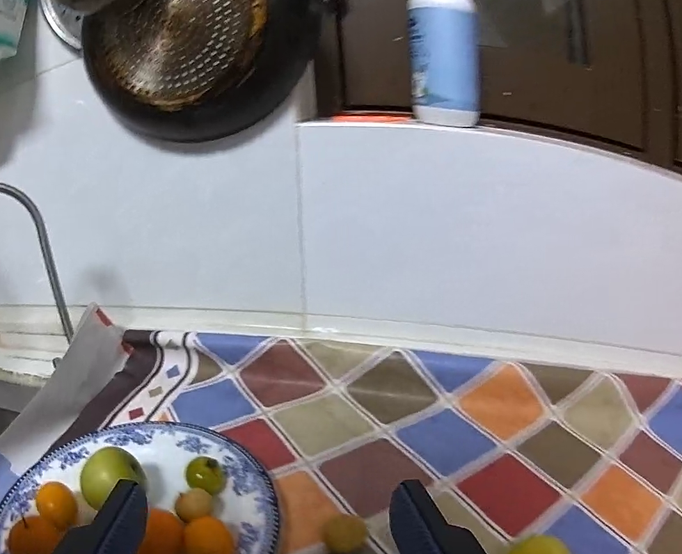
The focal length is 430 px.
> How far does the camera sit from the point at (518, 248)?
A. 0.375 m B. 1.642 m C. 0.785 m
A.
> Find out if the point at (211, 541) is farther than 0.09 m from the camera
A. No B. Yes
B.
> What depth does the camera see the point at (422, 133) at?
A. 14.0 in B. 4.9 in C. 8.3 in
A.
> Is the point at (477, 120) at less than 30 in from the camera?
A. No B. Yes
B.
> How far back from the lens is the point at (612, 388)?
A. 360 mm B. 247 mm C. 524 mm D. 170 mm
A.
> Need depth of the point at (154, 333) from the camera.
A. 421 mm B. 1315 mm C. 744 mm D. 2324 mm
A.
